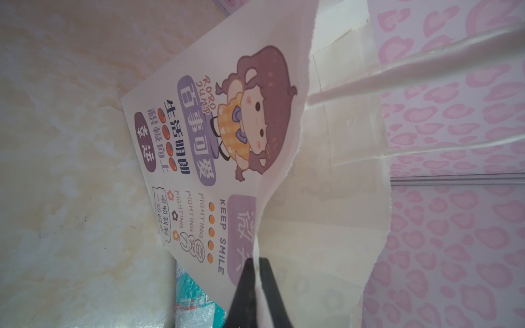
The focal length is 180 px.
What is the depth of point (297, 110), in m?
0.078
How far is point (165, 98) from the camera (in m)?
0.171
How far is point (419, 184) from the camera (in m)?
0.788
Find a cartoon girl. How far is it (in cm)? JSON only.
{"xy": [250, 122], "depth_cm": 10.8}
